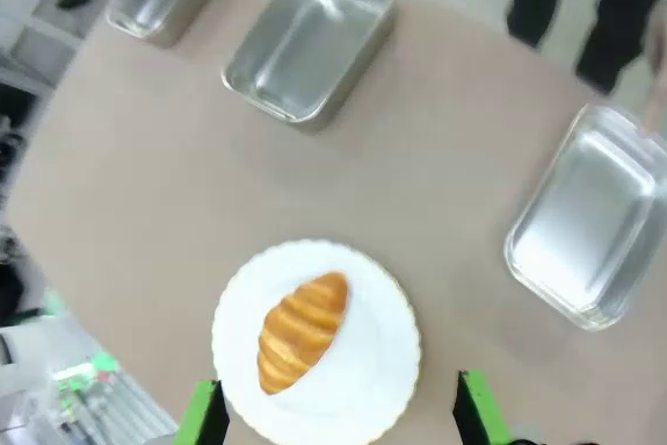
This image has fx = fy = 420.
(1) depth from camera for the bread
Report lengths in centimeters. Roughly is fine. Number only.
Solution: 40
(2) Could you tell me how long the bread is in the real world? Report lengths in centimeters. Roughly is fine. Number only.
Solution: 13
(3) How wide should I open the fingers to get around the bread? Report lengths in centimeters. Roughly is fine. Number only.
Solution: 7
